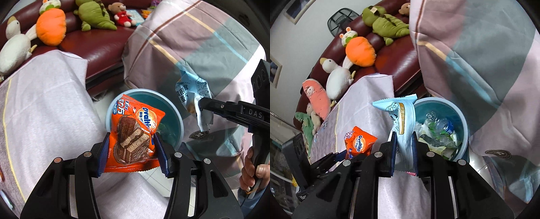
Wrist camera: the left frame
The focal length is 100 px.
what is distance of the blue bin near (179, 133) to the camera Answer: 28.5 cm.
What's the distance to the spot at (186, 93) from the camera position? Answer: 15.1 cm.
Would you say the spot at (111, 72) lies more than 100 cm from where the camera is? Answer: No.
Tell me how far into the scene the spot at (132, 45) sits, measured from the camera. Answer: 36.5 cm.
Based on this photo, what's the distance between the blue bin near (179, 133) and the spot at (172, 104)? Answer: 10.1 cm.
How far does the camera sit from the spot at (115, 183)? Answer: 13.9 cm.
